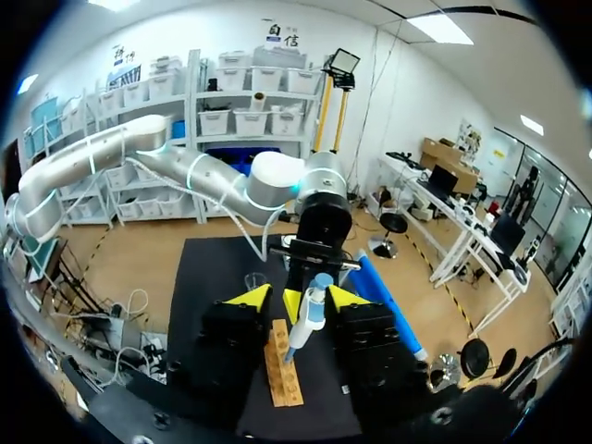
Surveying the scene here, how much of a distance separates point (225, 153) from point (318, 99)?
1206 millimetres

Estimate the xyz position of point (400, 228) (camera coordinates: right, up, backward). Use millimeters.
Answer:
(992, -117, -1756)

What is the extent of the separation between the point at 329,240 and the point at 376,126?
2654mm

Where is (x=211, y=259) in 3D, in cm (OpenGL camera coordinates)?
(-34.9, -17.1, -70.2)

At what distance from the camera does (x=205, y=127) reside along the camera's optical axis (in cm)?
149.2

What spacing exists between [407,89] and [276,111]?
2.091 m

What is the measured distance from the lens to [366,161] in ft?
8.727

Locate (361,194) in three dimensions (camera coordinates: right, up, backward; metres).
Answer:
(0.966, 0.339, -2.970)

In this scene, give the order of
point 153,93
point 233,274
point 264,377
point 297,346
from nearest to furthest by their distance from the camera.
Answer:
point 297,346, point 264,377, point 233,274, point 153,93

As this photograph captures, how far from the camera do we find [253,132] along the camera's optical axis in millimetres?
1580

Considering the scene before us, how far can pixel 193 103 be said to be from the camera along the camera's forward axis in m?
1.308

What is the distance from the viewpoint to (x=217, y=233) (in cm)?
191.3

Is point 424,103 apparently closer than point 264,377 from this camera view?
No

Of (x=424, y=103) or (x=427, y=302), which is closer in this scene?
(x=427, y=302)

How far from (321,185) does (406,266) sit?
1934mm

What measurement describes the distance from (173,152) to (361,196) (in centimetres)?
283.0

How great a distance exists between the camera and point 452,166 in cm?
229.4

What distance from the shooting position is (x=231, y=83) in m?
1.374

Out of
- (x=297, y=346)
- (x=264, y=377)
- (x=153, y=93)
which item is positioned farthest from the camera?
(x=153, y=93)

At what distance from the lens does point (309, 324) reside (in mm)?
163

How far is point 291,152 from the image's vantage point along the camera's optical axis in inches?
92.83

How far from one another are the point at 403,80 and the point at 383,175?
5.111ft

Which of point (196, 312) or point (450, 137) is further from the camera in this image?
point (450, 137)
